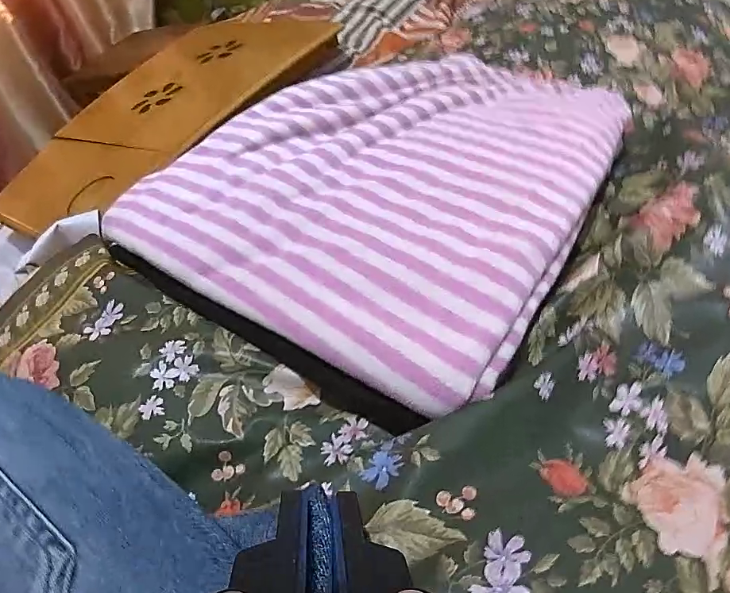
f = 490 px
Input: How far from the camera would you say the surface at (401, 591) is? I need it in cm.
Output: Around 7.4 centimetres.
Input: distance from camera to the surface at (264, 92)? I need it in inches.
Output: Around 23.3 inches.
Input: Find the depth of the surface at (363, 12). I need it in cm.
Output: Around 77.6 centimetres.
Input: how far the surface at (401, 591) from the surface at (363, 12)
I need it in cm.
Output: Around 90.1 centimetres.
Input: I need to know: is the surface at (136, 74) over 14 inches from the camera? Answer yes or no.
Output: Yes.
